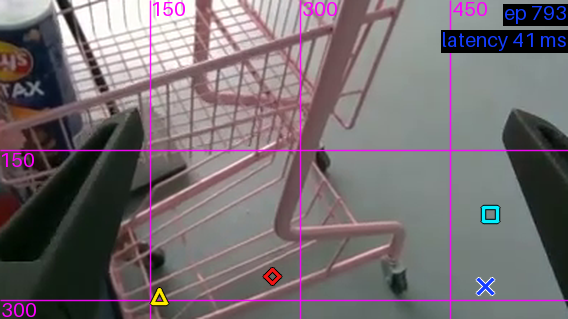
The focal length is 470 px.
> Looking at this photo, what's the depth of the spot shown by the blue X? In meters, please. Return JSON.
{"value_m": 1.10}
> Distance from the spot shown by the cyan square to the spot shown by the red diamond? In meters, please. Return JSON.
{"value_m": 0.58}
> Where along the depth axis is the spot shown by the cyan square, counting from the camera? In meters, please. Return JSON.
{"value_m": 1.22}
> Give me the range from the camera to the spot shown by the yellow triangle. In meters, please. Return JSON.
{"value_m": 1.05}
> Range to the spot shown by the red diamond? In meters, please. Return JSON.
{"value_m": 1.11}
